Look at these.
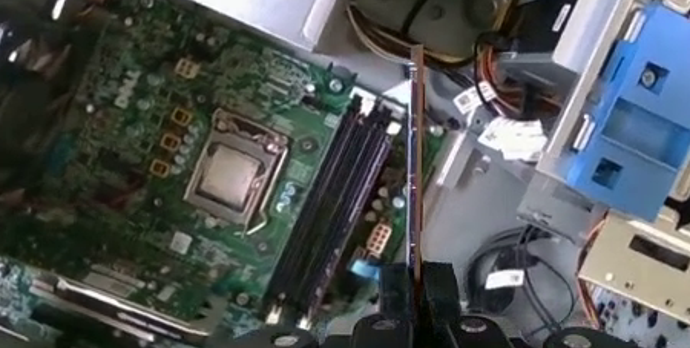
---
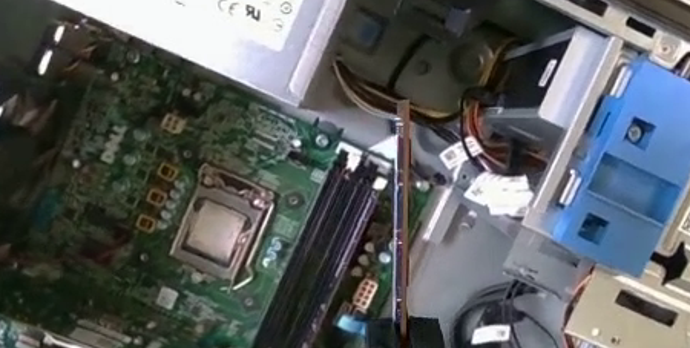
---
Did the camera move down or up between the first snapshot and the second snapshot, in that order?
Up
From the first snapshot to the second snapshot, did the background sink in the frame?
Yes
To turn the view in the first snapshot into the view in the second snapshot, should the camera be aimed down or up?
Up
